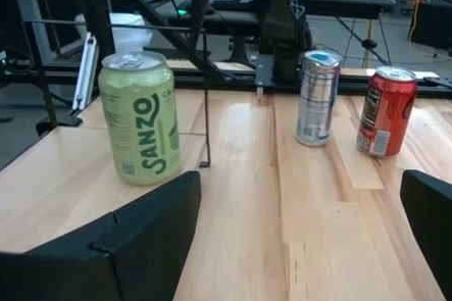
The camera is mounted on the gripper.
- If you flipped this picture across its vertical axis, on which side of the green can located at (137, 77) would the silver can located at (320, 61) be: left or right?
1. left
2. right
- 1. left
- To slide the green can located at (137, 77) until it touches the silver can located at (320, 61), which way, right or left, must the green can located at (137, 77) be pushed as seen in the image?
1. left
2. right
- 2. right
